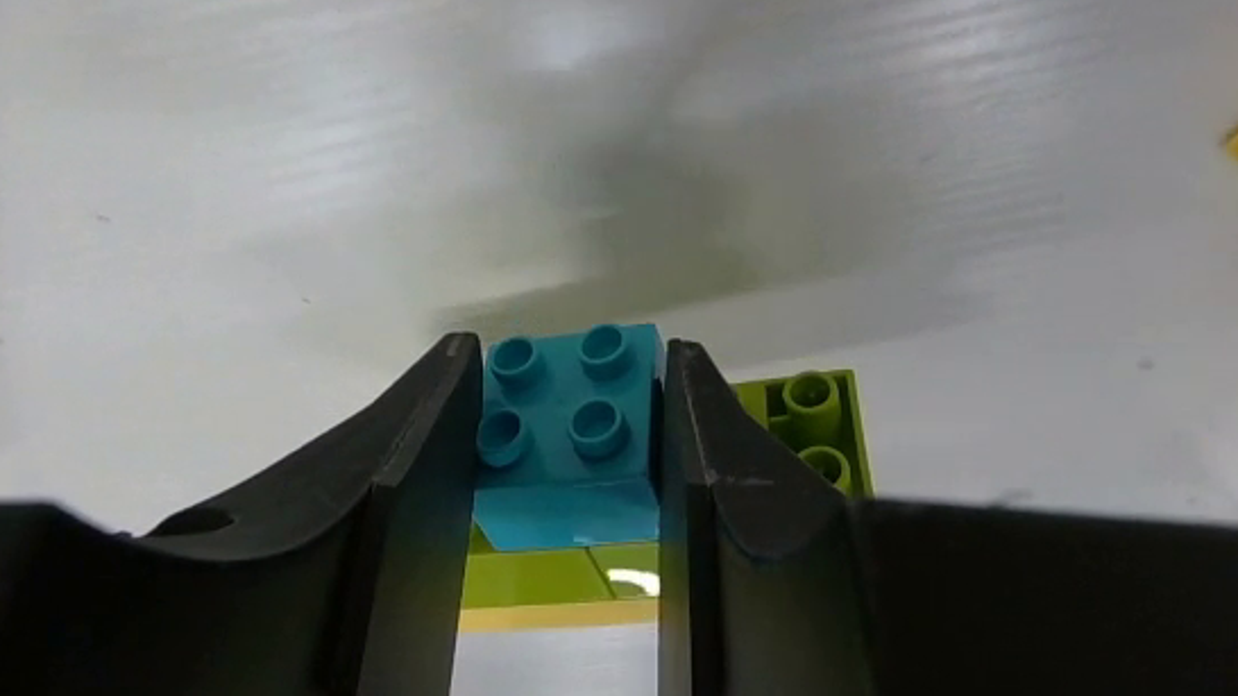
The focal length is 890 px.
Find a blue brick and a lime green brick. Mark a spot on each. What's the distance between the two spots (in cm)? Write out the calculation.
Blue brick: pixel (563, 434), depth ≈ 13.8 cm
Lime green brick: pixel (810, 409), depth ≈ 15.6 cm
Offset in the image plane ≈ 4.3 cm
Depth offset = 15.6 - 13.8 = 1.8 cm
Total distance = √(offset in the image plane² + depth offset²) = √(4.3² + 1.8²) = 4.7 cm
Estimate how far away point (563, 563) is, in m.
0.16
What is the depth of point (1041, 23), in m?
0.16
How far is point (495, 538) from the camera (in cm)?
14.4
